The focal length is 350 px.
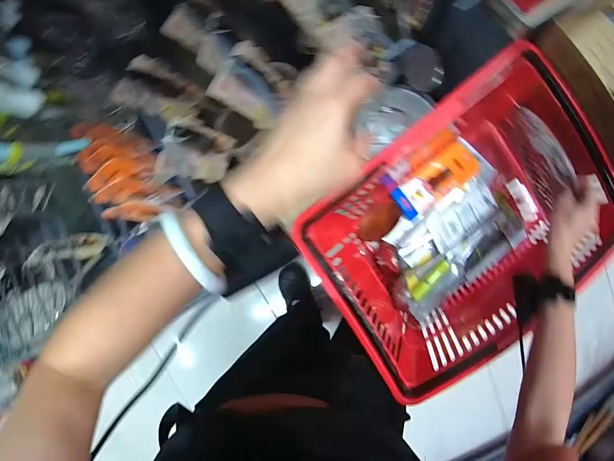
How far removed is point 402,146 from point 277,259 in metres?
0.28

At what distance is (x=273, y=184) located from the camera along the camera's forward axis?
8.95 inches

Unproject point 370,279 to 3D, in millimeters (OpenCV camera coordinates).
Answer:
(113, 84, 612)

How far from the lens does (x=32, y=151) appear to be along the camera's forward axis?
0.29 metres

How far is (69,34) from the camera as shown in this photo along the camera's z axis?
1.035 feet

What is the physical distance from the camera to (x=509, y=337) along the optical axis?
43.0 cm

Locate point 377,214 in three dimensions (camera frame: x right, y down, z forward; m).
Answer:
(0.137, -0.031, 0.666)

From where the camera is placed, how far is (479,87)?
40.8cm

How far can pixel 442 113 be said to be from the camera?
432 mm

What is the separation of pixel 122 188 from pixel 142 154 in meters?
0.09

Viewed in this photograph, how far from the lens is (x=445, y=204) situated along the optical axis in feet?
2.01

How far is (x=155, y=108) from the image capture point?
19.75 inches

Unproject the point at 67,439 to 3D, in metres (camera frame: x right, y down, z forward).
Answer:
(-0.150, 0.139, 0.161)

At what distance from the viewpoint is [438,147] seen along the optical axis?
2.099ft
